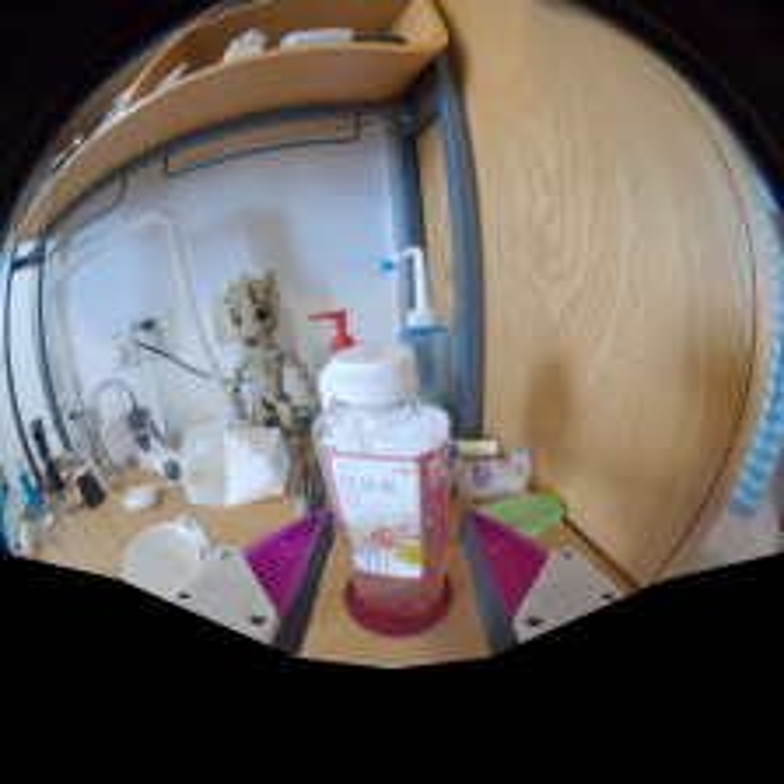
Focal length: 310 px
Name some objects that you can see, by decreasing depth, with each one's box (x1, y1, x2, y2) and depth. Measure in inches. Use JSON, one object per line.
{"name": "blue wash bottle", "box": [382, 245, 452, 416], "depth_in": 14.0}
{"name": "wooden figurine", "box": [228, 270, 318, 441], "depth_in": 12.2}
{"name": "clear plastic package", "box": [452, 444, 532, 500], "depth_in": 12.2}
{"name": "white tissue pack", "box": [178, 420, 290, 508], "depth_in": 12.0}
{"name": "green plastic object", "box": [476, 494, 564, 539], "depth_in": 9.8}
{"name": "dark red coaster", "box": [343, 574, 452, 637], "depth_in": 6.9}
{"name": "clear plastic bottle", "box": [312, 346, 452, 616], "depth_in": 4.9}

